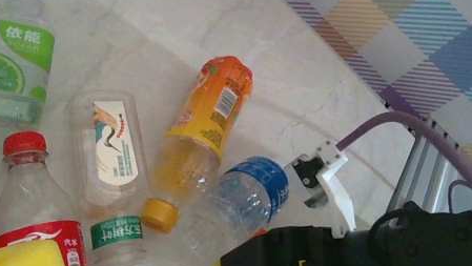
<question>When the cap at (159, 215) is spotted before the red-labelled bottle at (33, 209) during a straight side-to-side glance across the photo, toward which side, left or right, is the glance moving?</question>
<answer>left</answer>
<question>If a robot misplaced the red-labelled bottle at (33, 209) onto the cap at (159, 215)'s location, which direction in the image fixes it, left or right?</question>
<answer>left</answer>
<question>If the photo is cropped starting at the upper edge, would the orange juice bottle at (191, 148) be removed before the red-labelled bottle at (33, 209)?</question>
<answer>yes</answer>
